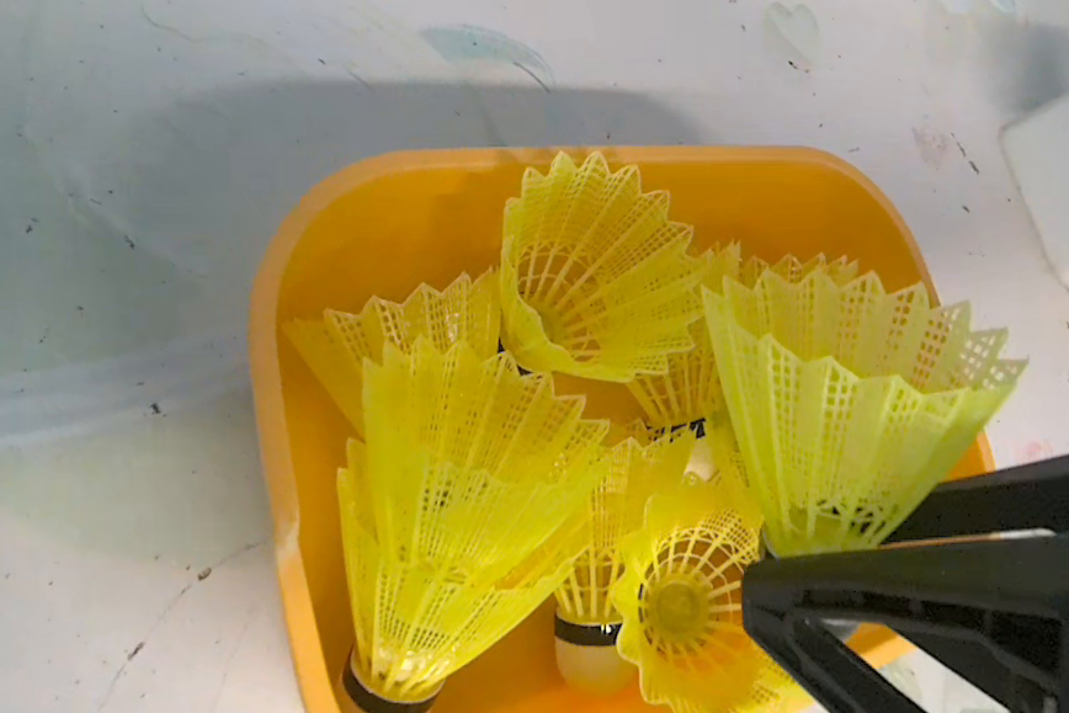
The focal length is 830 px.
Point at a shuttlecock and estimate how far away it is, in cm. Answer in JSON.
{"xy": [866, 387], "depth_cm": 17.6}
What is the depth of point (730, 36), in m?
0.42
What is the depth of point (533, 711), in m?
0.25
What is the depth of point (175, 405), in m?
0.24
